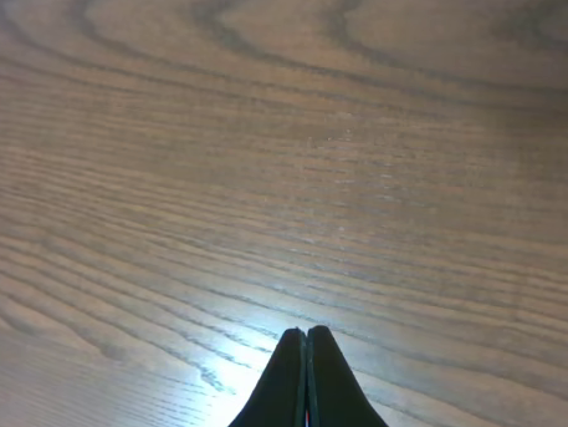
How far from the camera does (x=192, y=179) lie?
275 mm

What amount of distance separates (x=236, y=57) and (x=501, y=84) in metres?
0.163

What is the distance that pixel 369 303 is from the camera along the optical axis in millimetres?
237

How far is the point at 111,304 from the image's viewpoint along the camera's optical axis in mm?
292

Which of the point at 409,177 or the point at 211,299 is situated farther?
the point at 211,299

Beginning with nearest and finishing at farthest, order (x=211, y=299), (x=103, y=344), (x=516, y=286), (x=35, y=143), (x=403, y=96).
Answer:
(x=516, y=286) → (x=403, y=96) → (x=211, y=299) → (x=103, y=344) → (x=35, y=143)

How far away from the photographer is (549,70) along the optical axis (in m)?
0.210

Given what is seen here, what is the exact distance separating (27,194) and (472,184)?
12.54 inches

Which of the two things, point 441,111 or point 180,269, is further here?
point 180,269

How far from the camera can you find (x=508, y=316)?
0.214 m

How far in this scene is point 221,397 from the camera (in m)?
0.265

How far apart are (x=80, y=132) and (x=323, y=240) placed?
0.200 meters

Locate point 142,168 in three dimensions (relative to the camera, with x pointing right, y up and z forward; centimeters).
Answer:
(-9.9, 3.1, 28.7)

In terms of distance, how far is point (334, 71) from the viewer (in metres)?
0.246

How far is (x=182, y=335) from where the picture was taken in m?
0.274

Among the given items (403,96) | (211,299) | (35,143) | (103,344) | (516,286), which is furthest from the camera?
(35,143)

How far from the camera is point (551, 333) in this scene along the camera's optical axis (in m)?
0.207

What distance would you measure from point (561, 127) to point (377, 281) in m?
0.130

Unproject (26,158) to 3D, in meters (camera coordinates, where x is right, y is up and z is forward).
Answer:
(-0.199, 0.043, 0.319)

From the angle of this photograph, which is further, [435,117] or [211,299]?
[211,299]

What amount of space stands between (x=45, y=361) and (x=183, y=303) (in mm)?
128

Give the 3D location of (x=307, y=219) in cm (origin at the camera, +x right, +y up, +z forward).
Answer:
(1.5, -0.4, 25.0)

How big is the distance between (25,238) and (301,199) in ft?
0.729
